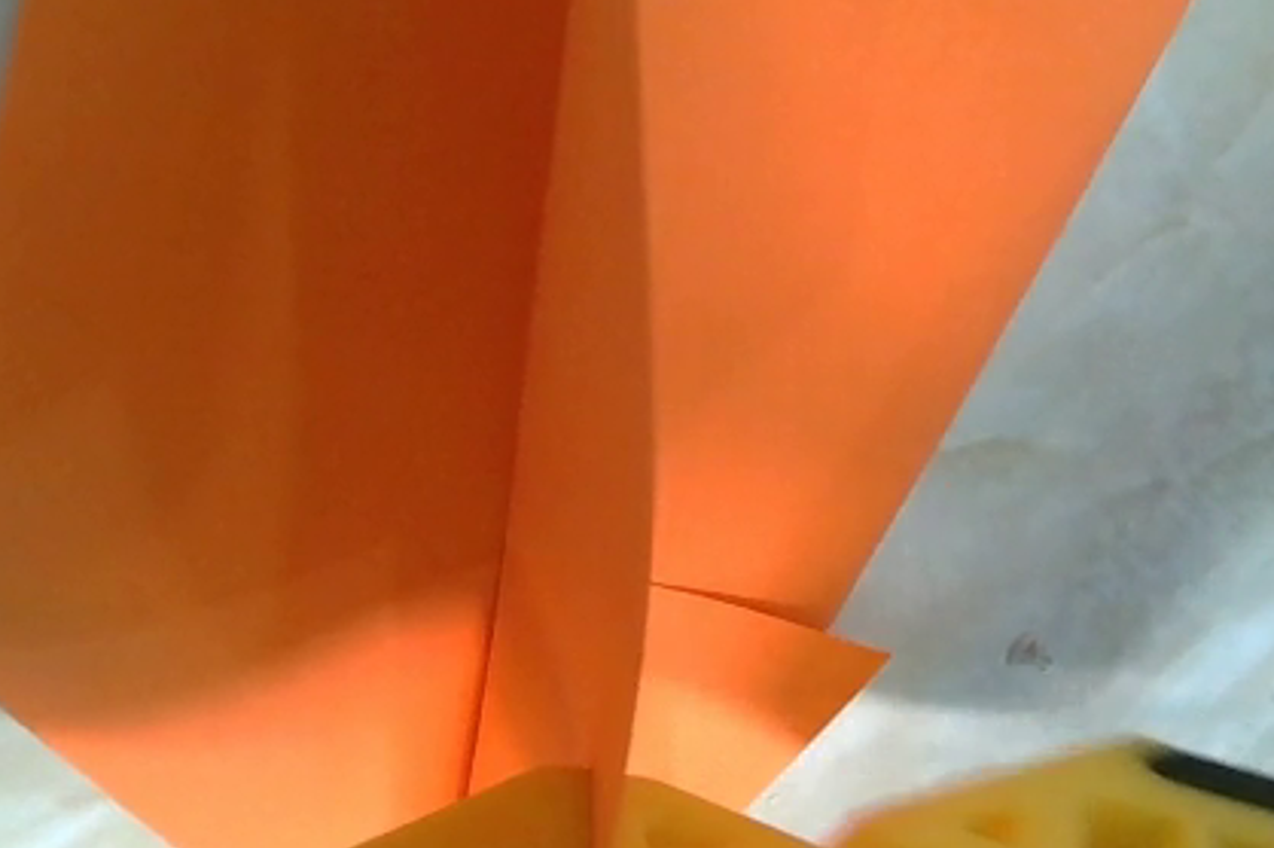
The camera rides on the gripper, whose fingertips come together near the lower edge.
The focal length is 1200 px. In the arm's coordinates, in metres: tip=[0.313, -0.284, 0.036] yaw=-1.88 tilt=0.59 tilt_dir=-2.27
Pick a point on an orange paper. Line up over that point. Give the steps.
Orange paper: pixel (574, 77)
Where the gripper would land: (478, 664)
Gap right in the image: about 0.012 m
Gap up in the image: about 0.051 m
Image right, in the arm's axes = (cos(yaw), sin(yaw)) = (cos(-1.88), sin(-1.88)) = (-0.304, -0.953)
Image up, in the arm's axes = (-sin(yaw), cos(yaw)) = (0.953, -0.304)
Move = gap right * image right + gap up * image up = 0.012 * (-0.304, -0.953) + 0.051 * (0.953, -0.304) = (0.045, -0.027) m
New position = tip + move = (0.313, -0.284) + (0.045, -0.027) = (0.358, -0.311) m
Distance to move = sqrt(0.045^2 + (-0.027)^2) = 0.052 m
Lined up already (within 0.02 m)? 0.052 >= 0.02, so no
